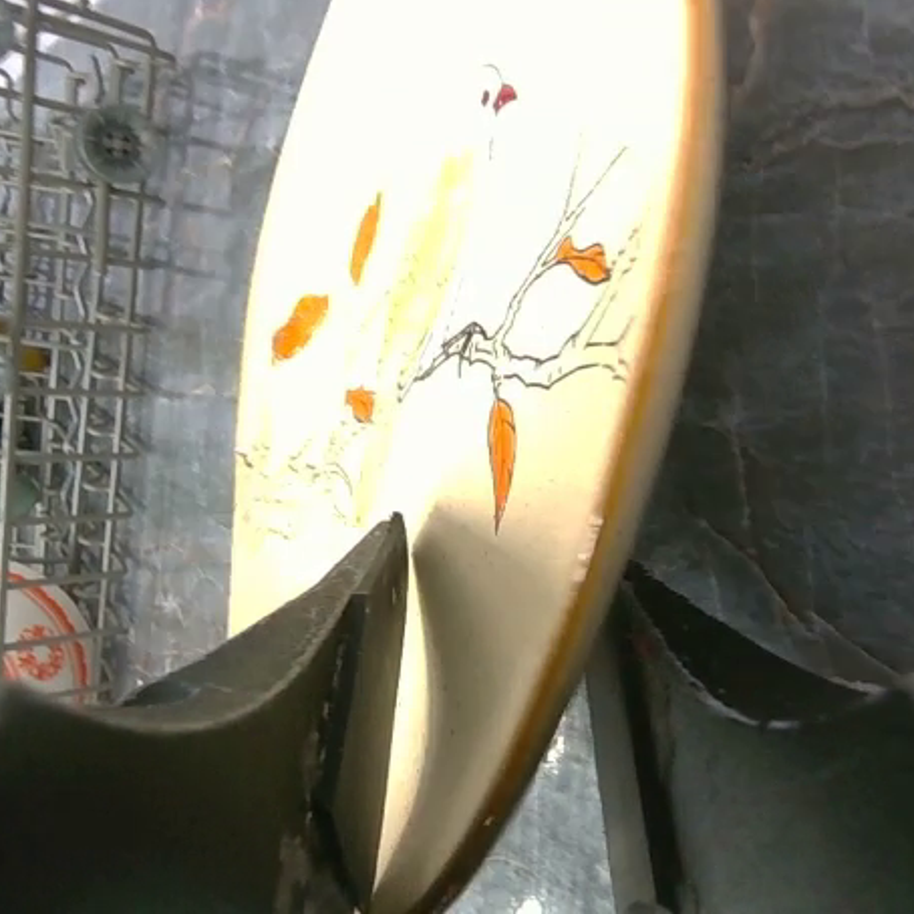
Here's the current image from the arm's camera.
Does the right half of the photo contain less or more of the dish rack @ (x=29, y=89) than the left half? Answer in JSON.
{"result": "less"}
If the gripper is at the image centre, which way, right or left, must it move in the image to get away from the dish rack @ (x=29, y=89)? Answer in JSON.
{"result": "right"}
